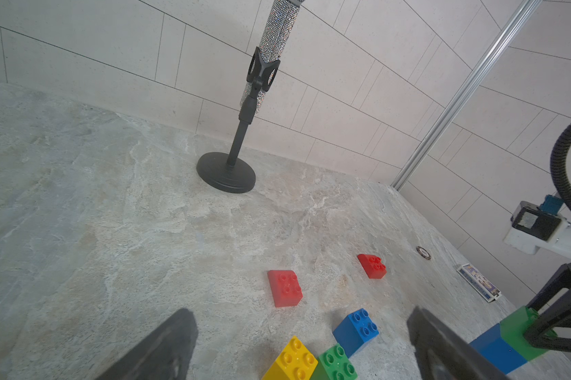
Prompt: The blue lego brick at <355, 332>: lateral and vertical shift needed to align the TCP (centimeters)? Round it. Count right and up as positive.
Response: 6, -17

